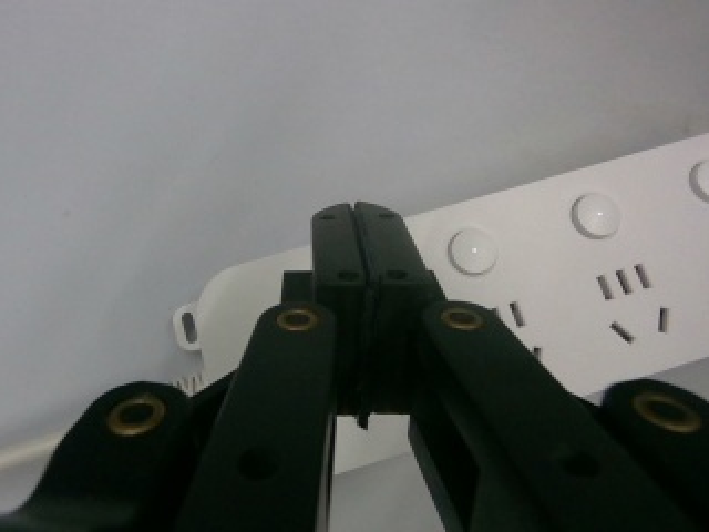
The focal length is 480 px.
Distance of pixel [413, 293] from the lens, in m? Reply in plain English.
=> Estimated at 0.080 m.
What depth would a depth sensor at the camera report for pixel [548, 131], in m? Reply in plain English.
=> Approximately 0.201 m.
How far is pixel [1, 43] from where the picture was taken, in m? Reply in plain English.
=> Around 0.194 m.
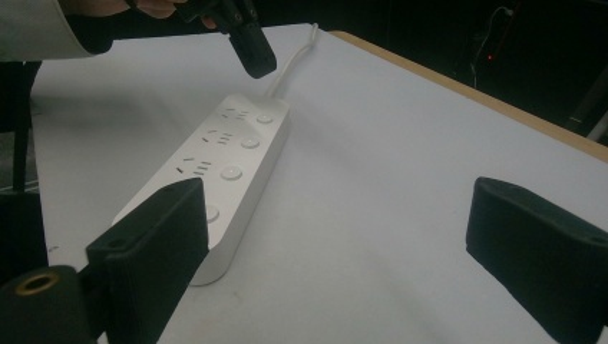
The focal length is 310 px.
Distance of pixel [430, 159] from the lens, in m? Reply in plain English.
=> Estimated at 0.324 m.
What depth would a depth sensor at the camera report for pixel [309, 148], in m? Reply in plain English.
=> Approximately 0.318 m.
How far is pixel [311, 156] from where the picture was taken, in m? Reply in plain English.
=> Around 0.307 m.
